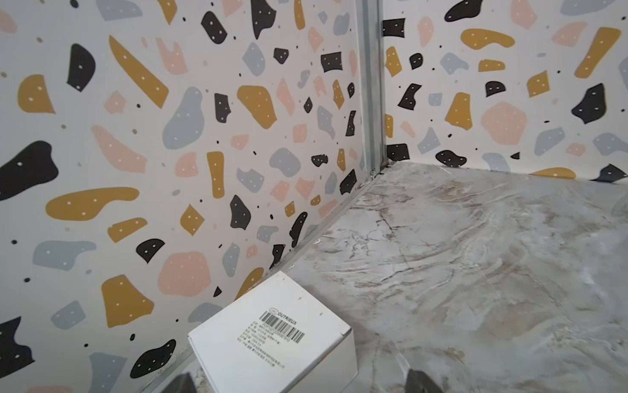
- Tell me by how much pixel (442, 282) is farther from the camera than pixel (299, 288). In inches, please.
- 1.9 inches
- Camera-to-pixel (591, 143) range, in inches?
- 16.0 inches
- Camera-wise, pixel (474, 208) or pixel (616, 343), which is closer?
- pixel (616, 343)
